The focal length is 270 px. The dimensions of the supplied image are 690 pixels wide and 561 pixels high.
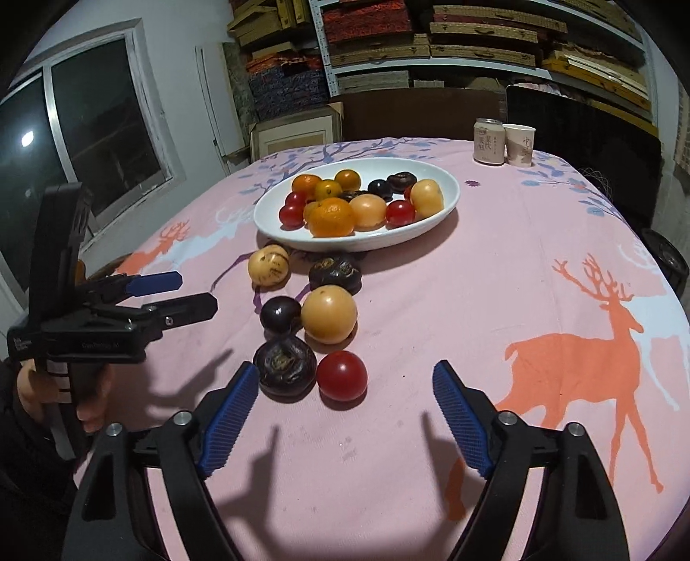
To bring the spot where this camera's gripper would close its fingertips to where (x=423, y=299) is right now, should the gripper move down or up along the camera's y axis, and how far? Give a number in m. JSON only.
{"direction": "up", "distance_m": 0.032}

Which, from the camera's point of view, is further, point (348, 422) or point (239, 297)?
point (239, 297)

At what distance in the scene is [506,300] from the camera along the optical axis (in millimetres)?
187

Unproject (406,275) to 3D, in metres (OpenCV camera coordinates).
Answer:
(0.052, -0.016, 0.230)

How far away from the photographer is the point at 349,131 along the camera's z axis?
4.160 ft

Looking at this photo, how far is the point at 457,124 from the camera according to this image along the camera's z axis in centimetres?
104.2

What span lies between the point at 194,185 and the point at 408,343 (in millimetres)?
1584

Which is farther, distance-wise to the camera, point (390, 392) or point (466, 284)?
point (466, 284)

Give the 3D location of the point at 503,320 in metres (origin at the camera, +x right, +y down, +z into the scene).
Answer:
(0.117, 0.020, 0.175)

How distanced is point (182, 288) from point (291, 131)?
143.4 cm

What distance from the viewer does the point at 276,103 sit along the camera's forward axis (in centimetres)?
136.2

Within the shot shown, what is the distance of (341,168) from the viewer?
0.404 metres

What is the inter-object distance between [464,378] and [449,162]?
1.464ft

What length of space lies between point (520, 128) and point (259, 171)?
0.601 meters

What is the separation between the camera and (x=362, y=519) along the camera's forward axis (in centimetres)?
10.0

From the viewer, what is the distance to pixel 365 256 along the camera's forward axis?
25.9cm

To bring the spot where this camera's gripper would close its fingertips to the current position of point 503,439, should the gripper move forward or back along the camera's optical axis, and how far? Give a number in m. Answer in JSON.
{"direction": "back", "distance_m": 0.070}

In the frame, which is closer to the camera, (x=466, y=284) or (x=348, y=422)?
(x=348, y=422)

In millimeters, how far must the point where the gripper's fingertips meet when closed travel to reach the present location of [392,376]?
46

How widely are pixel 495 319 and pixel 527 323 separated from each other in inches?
1.06

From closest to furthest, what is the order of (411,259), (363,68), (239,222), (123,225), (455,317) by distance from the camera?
(455,317) → (411,259) → (239,222) → (123,225) → (363,68)

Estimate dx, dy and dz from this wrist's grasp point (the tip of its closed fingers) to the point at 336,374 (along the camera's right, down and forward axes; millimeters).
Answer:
(-7, 8, 15)

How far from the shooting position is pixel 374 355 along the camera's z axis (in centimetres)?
17.8

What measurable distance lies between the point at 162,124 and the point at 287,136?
0.765 meters

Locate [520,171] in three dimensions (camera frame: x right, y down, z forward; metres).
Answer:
(0.330, -0.233, 0.386)

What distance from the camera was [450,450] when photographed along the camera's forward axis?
120 mm

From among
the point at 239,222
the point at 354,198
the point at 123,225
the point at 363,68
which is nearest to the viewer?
the point at 354,198
